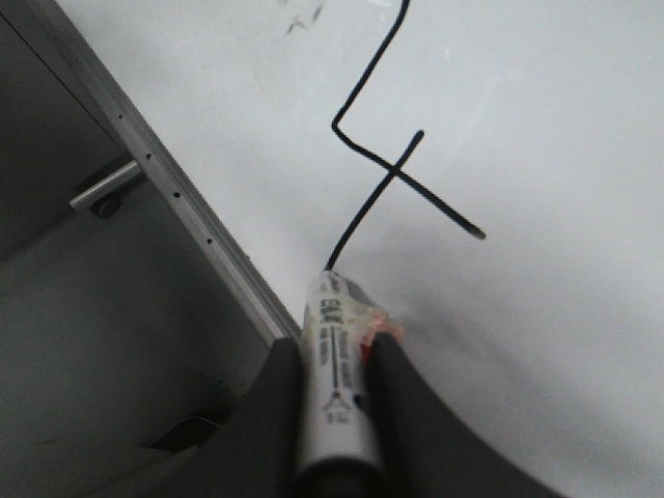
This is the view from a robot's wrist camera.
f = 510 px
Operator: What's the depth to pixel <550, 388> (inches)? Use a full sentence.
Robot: Pixel <550, 388> has a depth from the camera of 6.0 inches.
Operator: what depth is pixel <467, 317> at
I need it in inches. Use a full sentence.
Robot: Relative to the camera, pixel <467, 317> sits at a depth of 6.6 inches.
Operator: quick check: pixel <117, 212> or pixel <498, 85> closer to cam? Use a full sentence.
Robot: Between pixel <498, 85> and pixel <117, 212>, the nearer to the camera turns out to be pixel <498, 85>.
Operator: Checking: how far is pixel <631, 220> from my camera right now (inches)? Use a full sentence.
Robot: Pixel <631, 220> lies at roughly 5.3 inches from the camera.
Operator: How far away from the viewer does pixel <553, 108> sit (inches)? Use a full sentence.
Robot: In this image, the depth of pixel <553, 108> is roughly 5.6 inches.
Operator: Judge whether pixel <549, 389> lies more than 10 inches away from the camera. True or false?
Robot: false
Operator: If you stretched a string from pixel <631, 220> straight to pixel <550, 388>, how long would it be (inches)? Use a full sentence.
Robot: The vector from pixel <631, 220> to pixel <550, 388> has a length of 2.2 inches.
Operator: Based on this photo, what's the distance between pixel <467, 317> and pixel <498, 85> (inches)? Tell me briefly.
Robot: Straight-line distance, pixel <467, 317> to pixel <498, 85>: 2.9 inches.
